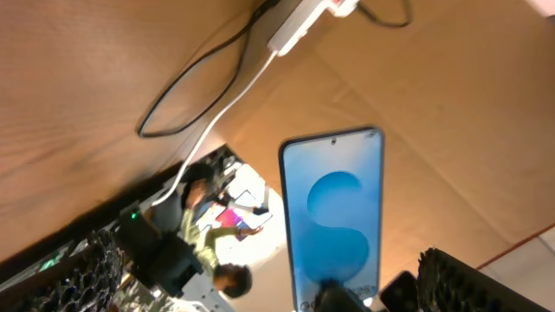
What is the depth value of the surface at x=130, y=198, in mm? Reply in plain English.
The distance between the lens and the surface at x=130, y=198 is 524 millimetres.
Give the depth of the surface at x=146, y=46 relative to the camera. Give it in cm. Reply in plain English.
Relative to the camera, the surface at x=146, y=46 sits at a depth of 23.6 centimetres.
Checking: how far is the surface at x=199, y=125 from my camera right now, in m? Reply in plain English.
Measured from the camera, the surface at x=199, y=125 is 0.567 metres away.
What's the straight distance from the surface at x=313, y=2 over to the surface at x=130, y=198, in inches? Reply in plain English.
A straight line from the surface at x=313, y=2 to the surface at x=130, y=198 would be 16.8 inches long.
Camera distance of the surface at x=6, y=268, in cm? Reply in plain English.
In this image, the depth of the surface at x=6, y=268 is roughly 33.9 centimetres.
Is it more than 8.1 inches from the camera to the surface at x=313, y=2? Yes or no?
yes
